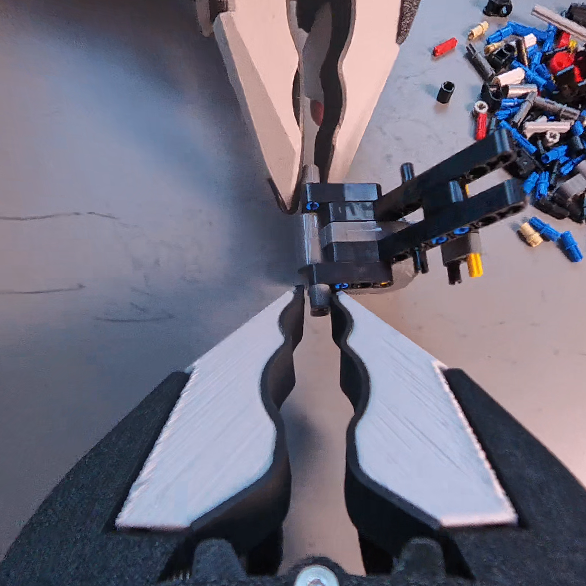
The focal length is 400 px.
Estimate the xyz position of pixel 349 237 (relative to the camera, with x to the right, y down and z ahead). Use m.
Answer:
(0.021, -0.019, 0.147)

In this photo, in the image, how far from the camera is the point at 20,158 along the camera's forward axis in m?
0.208

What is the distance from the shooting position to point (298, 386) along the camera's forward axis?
16.7 centimetres

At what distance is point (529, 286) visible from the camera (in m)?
0.184

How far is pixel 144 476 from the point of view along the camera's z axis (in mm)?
69

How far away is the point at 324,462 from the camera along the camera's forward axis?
155mm

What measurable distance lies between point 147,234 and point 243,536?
0.510ft

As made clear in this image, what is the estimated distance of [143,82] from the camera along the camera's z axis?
227mm

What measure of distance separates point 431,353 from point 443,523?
0.121m

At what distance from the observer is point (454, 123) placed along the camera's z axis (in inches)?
8.62

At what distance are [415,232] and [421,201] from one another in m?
0.010

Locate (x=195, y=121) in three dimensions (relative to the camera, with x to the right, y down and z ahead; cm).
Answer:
(-4.8, -8.5, 21.8)

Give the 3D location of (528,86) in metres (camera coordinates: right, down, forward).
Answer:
(0.127, -0.109, 0.218)

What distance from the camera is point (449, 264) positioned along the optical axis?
5.26 inches

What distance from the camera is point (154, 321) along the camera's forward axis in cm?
17.8
